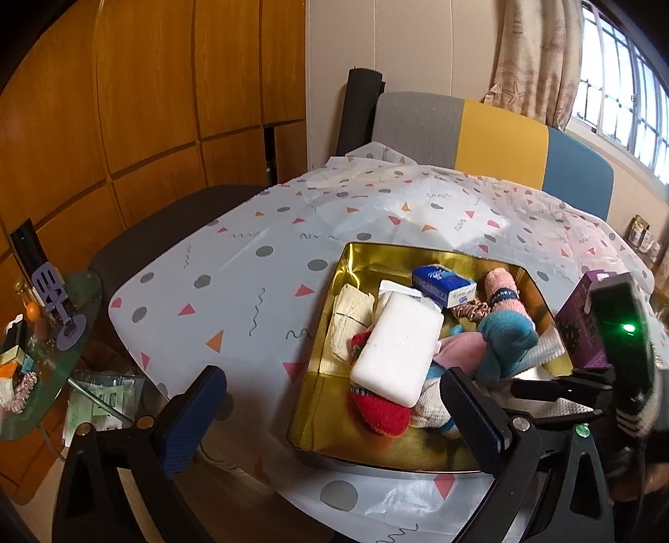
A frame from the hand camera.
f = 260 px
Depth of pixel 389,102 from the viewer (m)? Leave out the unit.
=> 0.866
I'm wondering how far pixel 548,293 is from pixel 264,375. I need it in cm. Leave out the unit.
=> 48.0
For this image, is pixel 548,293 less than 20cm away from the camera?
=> no
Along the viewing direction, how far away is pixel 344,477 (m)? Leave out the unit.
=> 0.174
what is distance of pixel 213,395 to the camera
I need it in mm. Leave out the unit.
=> 91
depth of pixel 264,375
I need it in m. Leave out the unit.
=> 0.251
